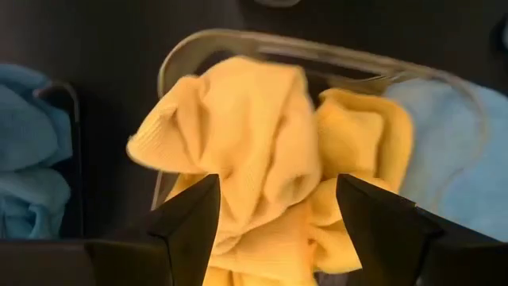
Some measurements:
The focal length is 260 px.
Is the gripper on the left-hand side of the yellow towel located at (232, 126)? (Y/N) N
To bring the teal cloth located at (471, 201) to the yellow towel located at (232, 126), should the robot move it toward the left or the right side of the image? left
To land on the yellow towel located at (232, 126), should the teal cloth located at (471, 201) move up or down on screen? up
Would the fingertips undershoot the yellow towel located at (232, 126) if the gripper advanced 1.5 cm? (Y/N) Y
